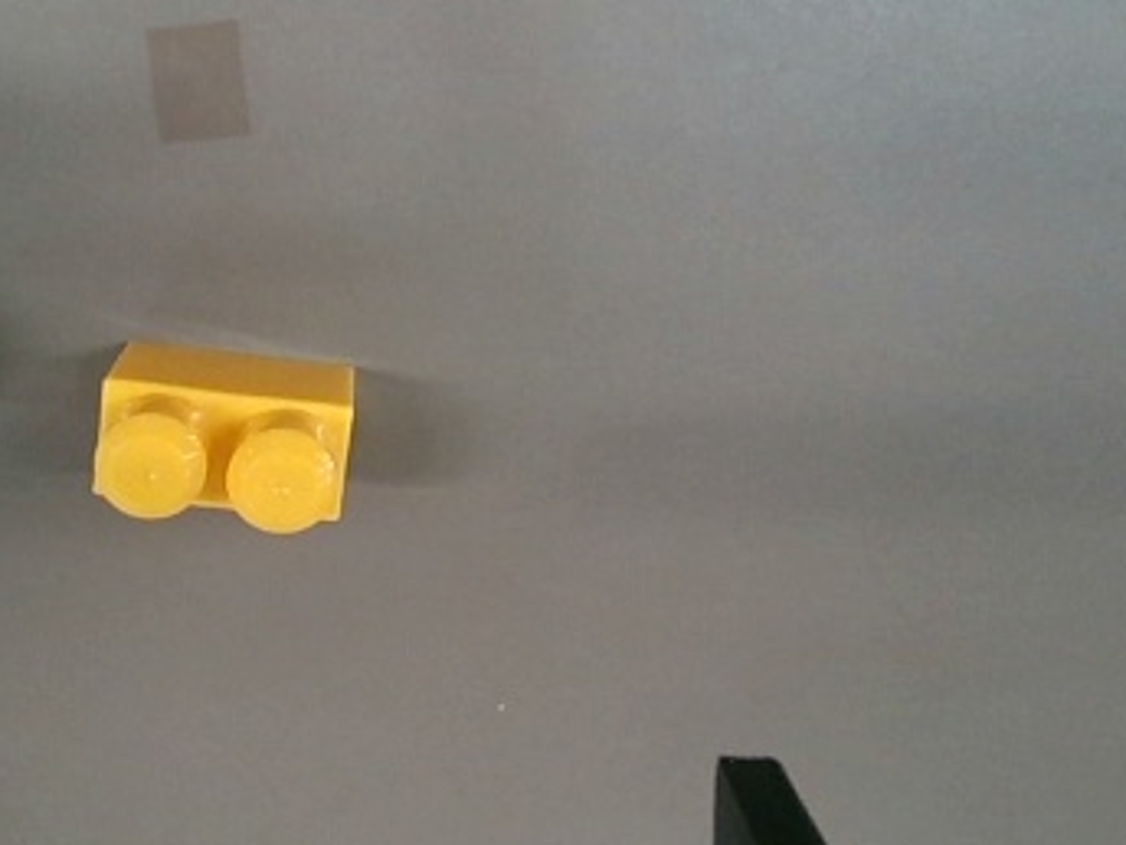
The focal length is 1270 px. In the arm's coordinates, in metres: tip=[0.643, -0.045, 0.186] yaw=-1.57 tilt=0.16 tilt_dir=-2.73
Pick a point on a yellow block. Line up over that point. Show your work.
Yellow block: at (230, 430)
Going straight down, the gripper lands at: (344, 408)
Error right in the picture ≈ -0.028 m
Error up in the picture ≈ -0.003 m
Picture right, in the arm's axes = (cos(yaw), sin(yaw)) = (cos(-1.57), sin(-1.57)) = (0.001, -1.000)
Picture up, in the arm's axes = (-sin(yaw), cos(yaw)) = (1.000, 0.001)
Move = error right · picture right + error up · picture up = -0.028 · (0.001, -1.000) + (-0.003) · (1.000, 0.001) = (-0.003, 0.028) m
Target = tip + move = (0.643, -0.045) + (-0.003, 0.028) = (0.640, -0.017) m
Distance to move = √((-0.003)² + 0.028²) = 0.028 m
Already lined up (within 0.02 m)? 0.028 ≥ 0.02, so no
